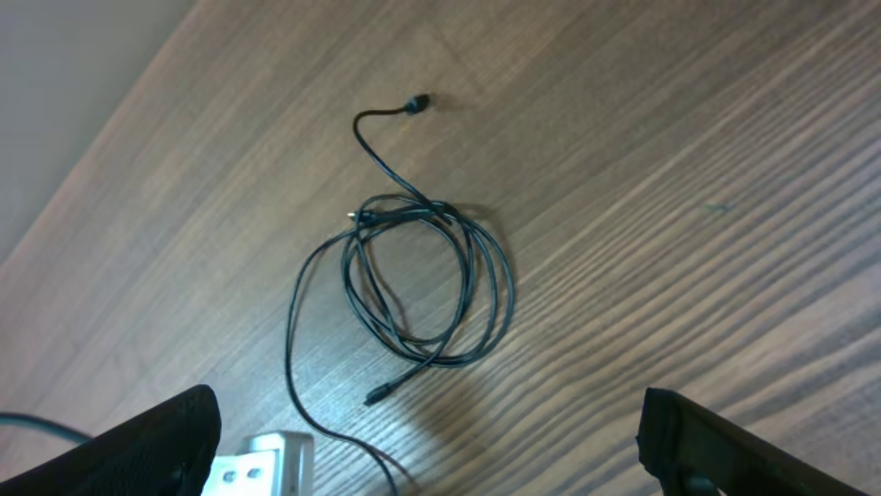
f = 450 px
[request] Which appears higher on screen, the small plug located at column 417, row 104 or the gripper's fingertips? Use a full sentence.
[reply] In the image, the small plug located at column 417, row 104 appears higher than the gripper's fingertips.
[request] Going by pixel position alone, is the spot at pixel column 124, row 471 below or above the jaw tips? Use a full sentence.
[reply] In the shot, the spot at pixel column 124, row 471 is below the jaw tips.
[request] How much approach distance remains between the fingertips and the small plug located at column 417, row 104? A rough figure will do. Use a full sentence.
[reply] Projected onto the approach axis, the distance from the fingertips to the small plug located at column 417, row 104 comes to 0.29 m.
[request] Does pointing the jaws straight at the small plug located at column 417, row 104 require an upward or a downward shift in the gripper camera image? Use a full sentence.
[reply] In the camera picture, the jaws need to travel toward the small plug located at column 417, row 104 by going up.
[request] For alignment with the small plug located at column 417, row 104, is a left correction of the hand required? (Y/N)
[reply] Y
